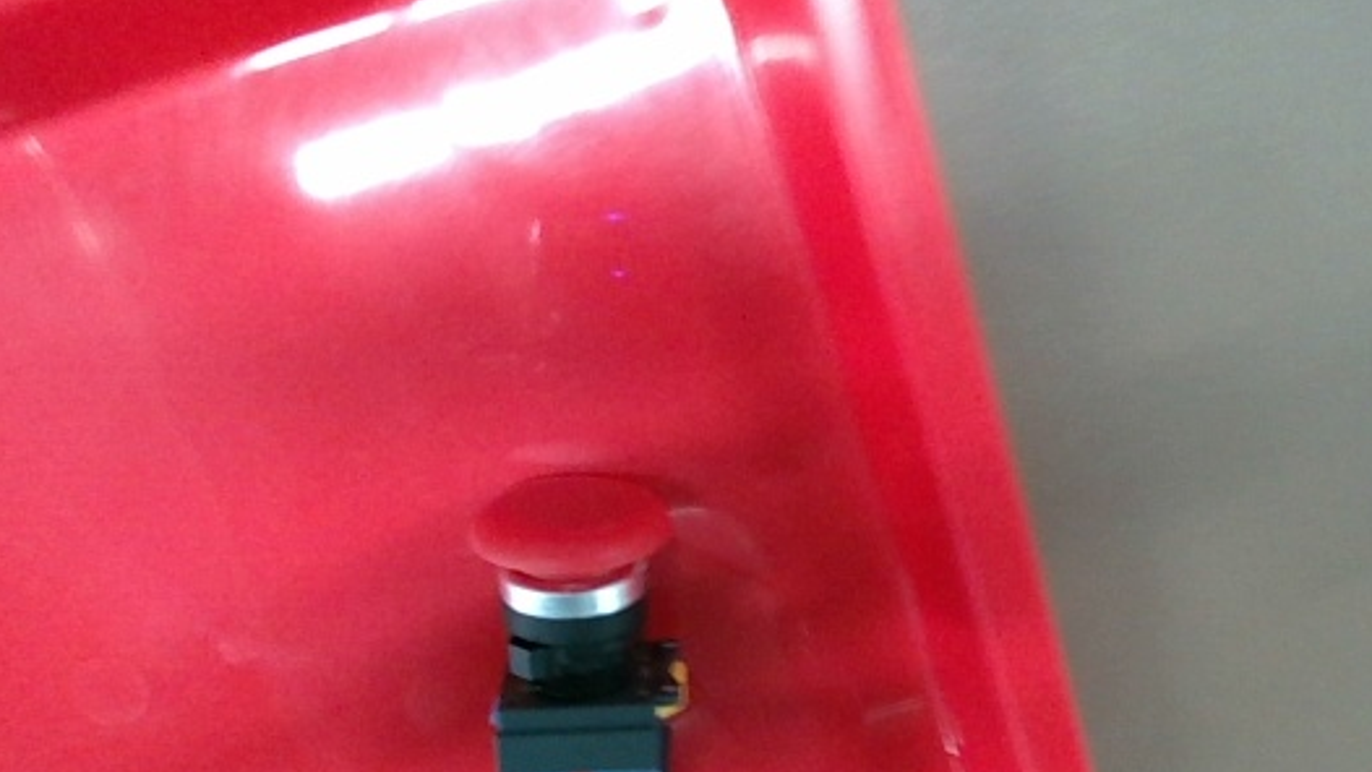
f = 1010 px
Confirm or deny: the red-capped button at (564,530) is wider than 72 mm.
No.
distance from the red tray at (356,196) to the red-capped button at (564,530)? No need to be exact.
76 mm.
